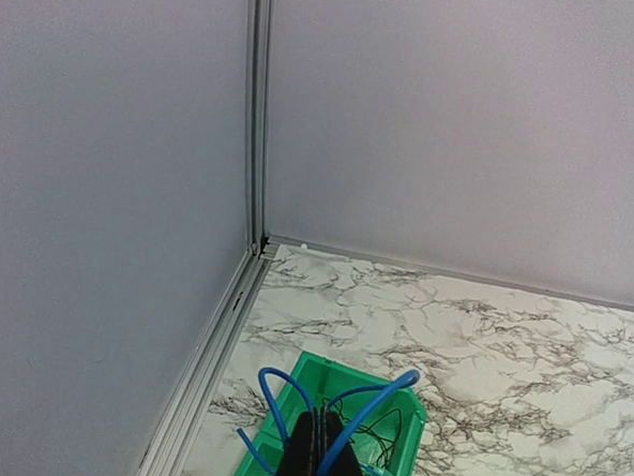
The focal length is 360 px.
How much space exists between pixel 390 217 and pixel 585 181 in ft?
1.246

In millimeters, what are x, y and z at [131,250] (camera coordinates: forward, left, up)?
(334, 189, -12)

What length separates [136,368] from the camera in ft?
1.216

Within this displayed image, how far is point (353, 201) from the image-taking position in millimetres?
656

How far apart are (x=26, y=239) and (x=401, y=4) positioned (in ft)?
1.727

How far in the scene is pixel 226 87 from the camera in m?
0.471

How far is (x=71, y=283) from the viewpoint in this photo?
0.249 metres

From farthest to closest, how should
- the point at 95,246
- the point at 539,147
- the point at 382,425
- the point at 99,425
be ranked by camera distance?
the point at 539,147 → the point at 382,425 → the point at 99,425 → the point at 95,246

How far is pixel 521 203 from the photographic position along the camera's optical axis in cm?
58.4

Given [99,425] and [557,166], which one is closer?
[99,425]

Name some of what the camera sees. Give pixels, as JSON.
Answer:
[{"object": "blue cable", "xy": [379, 398]}]

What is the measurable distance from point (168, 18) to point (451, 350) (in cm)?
59.4

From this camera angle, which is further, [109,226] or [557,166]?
[557,166]

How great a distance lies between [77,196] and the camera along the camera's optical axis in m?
0.241

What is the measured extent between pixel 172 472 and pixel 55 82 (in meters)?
0.436

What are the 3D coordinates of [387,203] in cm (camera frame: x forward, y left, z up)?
(64.4, -12.7, 6.3)

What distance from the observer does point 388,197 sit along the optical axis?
2.093ft

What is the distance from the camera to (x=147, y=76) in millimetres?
290
